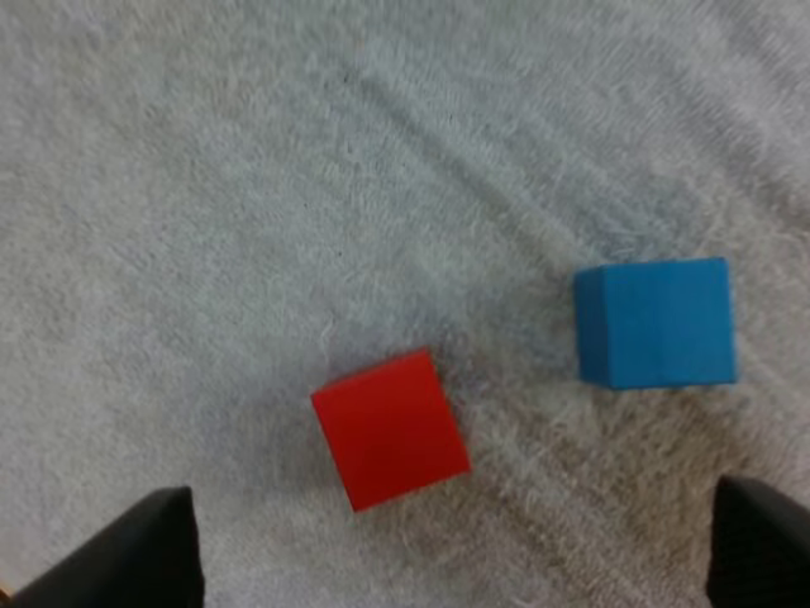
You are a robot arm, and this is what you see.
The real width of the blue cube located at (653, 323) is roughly 48 mm.
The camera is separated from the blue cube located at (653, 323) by 229 mm.
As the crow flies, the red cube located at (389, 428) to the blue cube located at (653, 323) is 85 mm.
